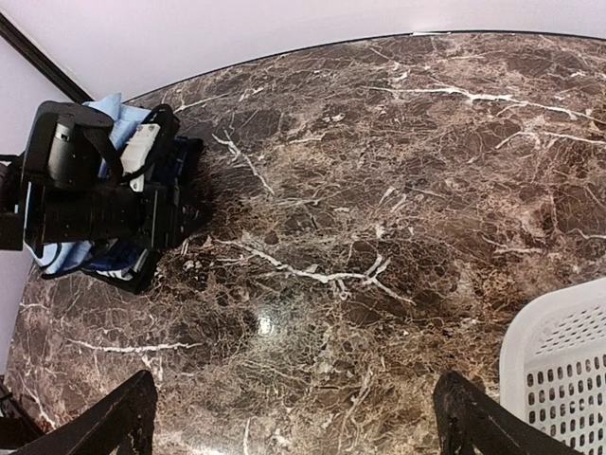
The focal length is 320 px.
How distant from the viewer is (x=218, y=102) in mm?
499

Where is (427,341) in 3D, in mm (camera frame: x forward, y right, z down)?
(247, 112, 96)

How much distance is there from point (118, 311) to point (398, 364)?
0.357m

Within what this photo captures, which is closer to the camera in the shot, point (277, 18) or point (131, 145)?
point (131, 145)

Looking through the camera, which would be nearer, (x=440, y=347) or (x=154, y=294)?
(x=440, y=347)

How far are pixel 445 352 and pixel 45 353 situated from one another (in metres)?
0.600

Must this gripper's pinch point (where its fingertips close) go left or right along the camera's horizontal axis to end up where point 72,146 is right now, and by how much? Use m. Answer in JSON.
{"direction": "left", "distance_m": 0.165}

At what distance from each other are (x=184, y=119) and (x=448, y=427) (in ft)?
1.821

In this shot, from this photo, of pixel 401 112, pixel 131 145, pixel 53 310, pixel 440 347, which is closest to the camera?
pixel 440 347

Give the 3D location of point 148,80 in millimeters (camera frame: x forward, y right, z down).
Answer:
(633, -332, -336)

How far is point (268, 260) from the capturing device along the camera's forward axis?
338mm

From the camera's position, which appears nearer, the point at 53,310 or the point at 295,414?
the point at 295,414

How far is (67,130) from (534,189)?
1.348 ft

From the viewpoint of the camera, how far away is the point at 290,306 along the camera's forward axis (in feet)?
1.009

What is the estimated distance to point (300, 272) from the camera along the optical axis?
31.8 centimetres

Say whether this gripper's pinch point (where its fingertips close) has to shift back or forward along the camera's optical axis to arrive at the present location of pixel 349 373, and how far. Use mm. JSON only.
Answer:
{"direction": "forward", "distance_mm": 166}

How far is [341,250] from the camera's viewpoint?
312 mm

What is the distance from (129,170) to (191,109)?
257 mm

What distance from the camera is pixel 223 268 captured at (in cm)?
35.5

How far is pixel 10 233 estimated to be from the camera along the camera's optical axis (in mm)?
183

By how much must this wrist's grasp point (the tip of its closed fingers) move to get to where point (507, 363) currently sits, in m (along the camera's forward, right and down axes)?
(0.042, 0.111, 0.019)

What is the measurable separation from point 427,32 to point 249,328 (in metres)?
0.477

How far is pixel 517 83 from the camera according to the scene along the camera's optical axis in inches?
12.28

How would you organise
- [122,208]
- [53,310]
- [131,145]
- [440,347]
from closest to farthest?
1. [440,347]
2. [122,208]
3. [131,145]
4. [53,310]

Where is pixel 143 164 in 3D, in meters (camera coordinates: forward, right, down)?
(0.305, -0.155, -0.065)

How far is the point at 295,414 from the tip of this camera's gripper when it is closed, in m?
0.202

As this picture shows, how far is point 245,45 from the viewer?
1.731 ft
